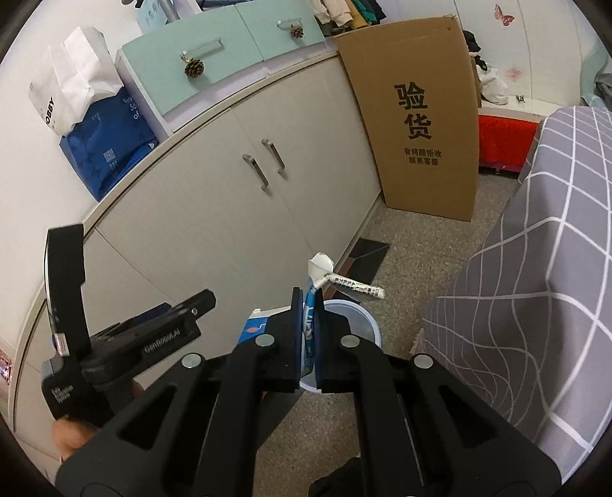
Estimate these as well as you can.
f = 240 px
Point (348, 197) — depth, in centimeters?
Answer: ~89.7 cm
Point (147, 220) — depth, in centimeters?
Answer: ~37.7 cm
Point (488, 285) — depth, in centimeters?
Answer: ~13.4 cm
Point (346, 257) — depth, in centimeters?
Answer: ~100.2 cm
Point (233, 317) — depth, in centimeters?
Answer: ~58.3 cm
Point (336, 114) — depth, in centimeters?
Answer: ~74.0 cm
